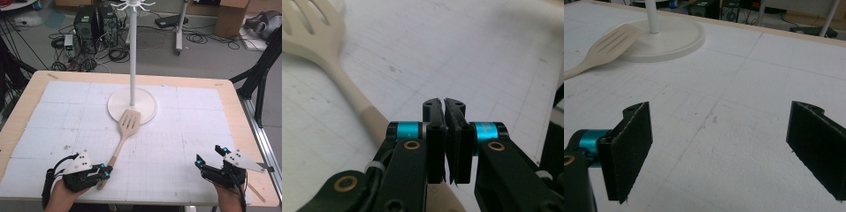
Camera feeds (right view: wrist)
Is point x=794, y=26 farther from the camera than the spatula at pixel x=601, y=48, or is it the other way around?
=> point x=794, y=26
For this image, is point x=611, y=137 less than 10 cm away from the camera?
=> yes
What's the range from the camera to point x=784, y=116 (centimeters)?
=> 23.3
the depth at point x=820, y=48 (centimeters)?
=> 37.1
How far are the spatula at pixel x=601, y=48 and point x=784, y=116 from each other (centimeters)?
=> 31.2
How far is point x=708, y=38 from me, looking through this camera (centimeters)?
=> 40.0
